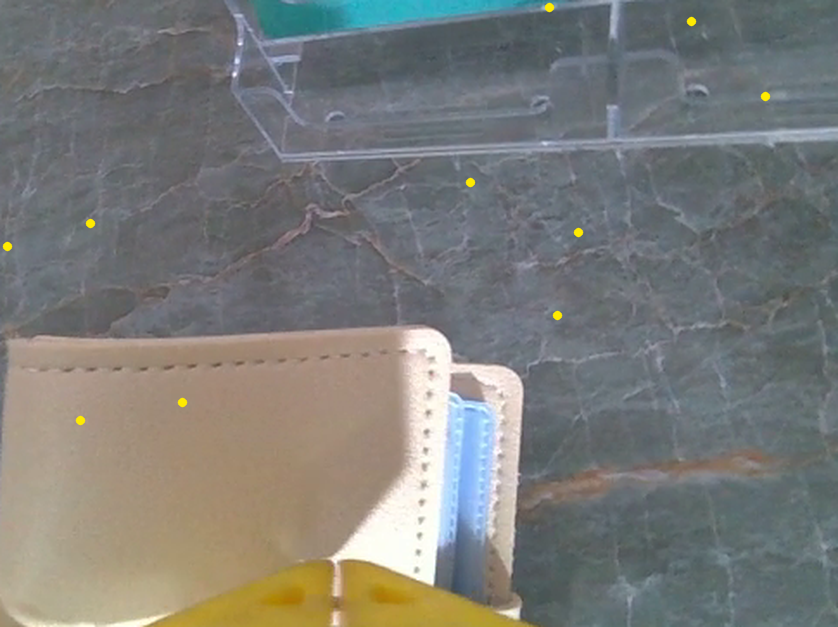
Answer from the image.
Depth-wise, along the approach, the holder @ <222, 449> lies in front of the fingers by 0.6 cm.
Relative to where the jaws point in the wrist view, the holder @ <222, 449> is 2.0 cm up.
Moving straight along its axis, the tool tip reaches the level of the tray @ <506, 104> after 12.9 cm.
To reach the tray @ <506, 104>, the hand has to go right.
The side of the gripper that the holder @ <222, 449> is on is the left.
